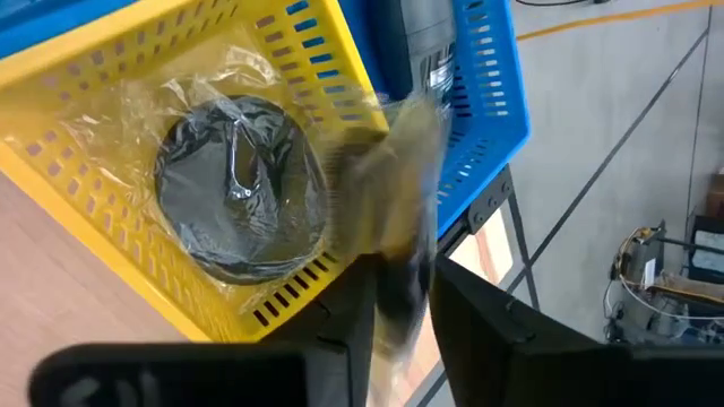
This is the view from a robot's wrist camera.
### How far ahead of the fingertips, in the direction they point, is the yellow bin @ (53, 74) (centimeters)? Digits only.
0.8

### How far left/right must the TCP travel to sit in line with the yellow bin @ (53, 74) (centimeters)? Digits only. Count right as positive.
-9.5

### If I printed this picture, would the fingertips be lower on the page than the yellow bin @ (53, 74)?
yes

